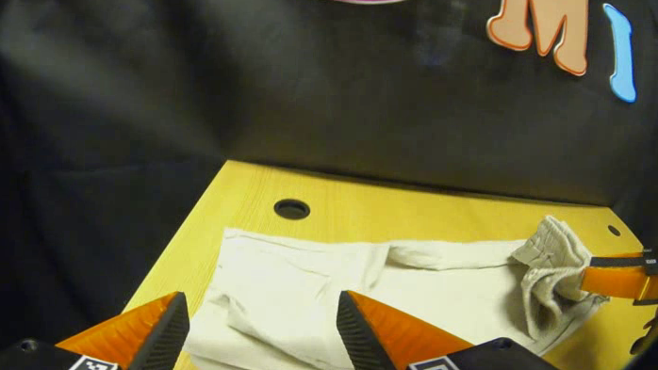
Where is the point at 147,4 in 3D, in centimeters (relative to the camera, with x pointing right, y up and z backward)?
(-24.4, 29.8, -29.9)

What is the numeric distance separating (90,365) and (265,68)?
0.438m

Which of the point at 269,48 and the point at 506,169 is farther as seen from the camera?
the point at 506,169

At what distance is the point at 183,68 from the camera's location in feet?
1.243

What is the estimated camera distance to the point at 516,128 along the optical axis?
1.548ft

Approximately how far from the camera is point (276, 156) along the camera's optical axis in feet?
1.669

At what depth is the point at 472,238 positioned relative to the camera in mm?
444

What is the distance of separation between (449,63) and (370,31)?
13.3 cm

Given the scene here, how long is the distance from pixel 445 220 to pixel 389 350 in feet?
1.372

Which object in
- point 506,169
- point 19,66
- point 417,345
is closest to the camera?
point 417,345

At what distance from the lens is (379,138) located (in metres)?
0.488

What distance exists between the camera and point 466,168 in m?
0.527

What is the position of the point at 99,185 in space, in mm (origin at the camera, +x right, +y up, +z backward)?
(-380, -5, -398)

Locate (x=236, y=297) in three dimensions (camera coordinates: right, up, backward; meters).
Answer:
(-0.085, -0.128, -0.267)

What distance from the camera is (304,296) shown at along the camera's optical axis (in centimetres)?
28.5

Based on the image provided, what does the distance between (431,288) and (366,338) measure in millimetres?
244

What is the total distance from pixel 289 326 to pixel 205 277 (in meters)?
0.113

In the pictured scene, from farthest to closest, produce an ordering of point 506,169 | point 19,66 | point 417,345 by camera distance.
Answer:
point 506,169
point 19,66
point 417,345

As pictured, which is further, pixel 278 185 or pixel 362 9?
pixel 278 185

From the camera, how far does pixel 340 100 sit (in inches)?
17.50

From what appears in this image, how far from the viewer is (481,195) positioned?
0.577 metres

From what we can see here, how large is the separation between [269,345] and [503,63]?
0.535 metres

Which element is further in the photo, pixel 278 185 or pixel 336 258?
pixel 278 185
